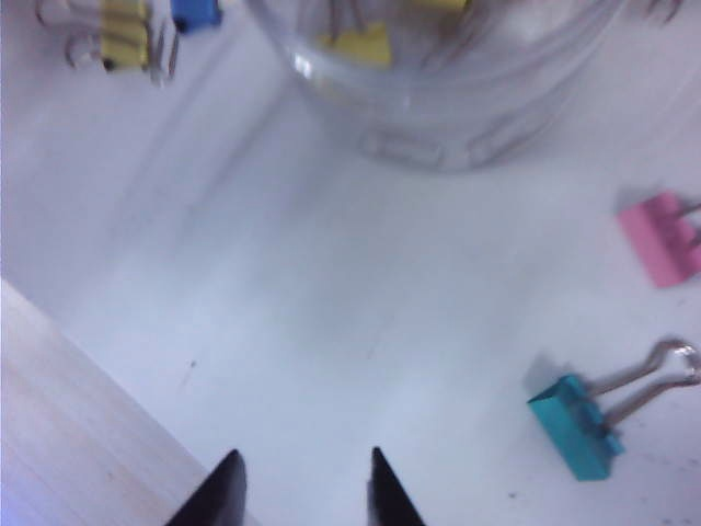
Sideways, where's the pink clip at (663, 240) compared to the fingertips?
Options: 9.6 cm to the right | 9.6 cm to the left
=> 9.6 cm to the right
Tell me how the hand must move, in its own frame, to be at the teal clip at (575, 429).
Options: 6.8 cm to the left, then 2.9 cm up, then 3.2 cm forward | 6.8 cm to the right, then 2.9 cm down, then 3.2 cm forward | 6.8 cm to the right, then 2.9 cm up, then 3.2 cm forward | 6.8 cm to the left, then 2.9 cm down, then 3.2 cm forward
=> 6.8 cm to the right, then 2.9 cm down, then 3.2 cm forward
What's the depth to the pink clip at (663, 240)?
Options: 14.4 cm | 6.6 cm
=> 14.4 cm
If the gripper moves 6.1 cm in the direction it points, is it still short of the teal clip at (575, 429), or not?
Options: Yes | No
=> No
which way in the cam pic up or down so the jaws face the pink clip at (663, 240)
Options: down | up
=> up
